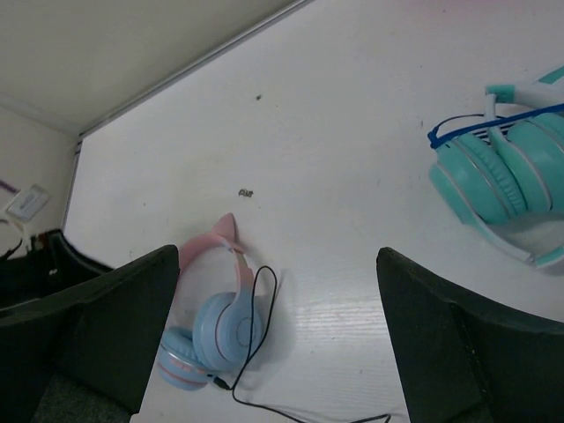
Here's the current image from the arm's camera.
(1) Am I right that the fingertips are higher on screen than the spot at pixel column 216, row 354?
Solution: yes
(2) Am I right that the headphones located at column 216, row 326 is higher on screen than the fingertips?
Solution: no
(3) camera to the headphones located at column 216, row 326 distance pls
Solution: about 15.3 inches
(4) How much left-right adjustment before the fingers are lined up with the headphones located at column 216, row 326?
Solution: left by 3.0 inches
